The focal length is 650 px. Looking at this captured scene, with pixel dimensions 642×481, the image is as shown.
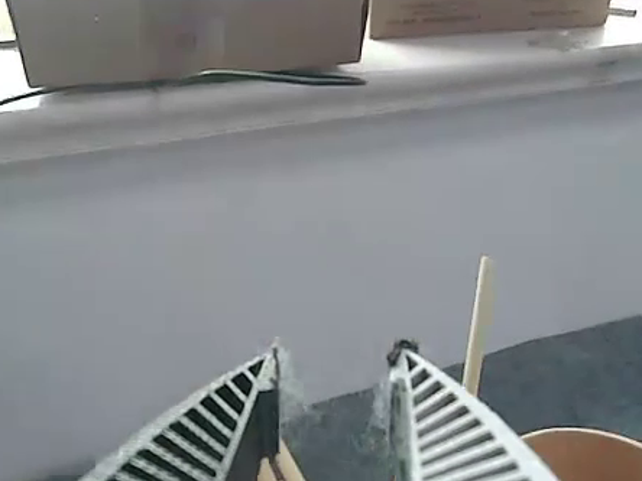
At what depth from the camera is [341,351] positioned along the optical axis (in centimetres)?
51.4

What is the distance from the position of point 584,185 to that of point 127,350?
371mm

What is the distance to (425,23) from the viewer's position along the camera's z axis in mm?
478

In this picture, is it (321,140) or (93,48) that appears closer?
(93,48)

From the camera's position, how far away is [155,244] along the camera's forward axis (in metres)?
0.41

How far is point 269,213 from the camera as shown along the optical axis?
0.43 metres

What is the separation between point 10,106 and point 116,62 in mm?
57

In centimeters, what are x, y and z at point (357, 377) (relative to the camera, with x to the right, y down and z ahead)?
(3.0, 11.3, 53.1)

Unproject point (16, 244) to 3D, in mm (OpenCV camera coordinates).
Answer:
(-179, 3, 380)

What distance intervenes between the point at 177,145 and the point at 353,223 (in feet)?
0.46

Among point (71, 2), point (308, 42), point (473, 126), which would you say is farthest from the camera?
point (473, 126)

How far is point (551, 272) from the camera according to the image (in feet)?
1.84

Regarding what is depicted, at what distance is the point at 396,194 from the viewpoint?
46.5 cm

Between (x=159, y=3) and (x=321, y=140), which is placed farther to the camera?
(x=321, y=140)

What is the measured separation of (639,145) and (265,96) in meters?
0.32

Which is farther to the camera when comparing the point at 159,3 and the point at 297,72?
the point at 297,72

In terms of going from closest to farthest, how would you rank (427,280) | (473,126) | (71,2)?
(71,2) → (473,126) → (427,280)

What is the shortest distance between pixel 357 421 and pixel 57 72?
332mm

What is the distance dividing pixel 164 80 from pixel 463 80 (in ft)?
0.61

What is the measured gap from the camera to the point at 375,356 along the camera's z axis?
0.53m

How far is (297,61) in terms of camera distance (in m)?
0.37

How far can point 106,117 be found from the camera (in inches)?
13.61

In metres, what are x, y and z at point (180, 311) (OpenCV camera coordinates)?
(-0.097, 0.049, 0.444)
